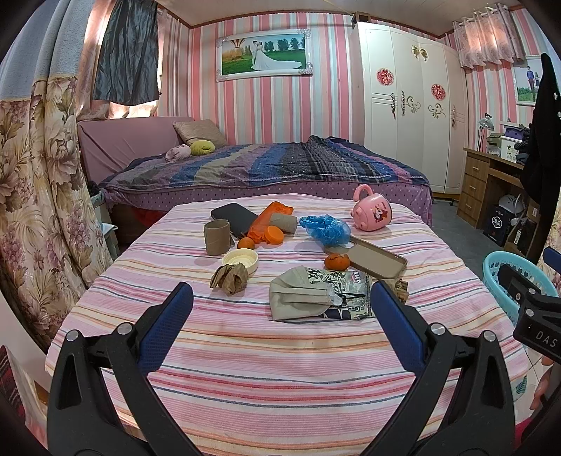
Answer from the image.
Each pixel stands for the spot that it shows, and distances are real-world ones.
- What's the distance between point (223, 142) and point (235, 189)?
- The estimated distance from point (235, 189) to point (223, 142) is 2.0 m.
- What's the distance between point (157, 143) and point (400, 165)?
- The estimated distance from point (400, 165) to point (157, 143) is 2.2 m.
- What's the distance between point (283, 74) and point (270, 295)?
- The estimated distance from point (270, 295) to point (283, 74) is 3.0 m.
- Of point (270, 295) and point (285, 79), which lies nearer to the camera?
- Of point (270, 295) and point (285, 79), the one in front from the camera's view is point (270, 295).
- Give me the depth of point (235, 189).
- From the viewpoint of this photo, point (235, 189) is 1.1 m away.
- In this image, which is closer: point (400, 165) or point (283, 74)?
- For point (400, 165) versus point (283, 74), closer to the camera is point (400, 165).
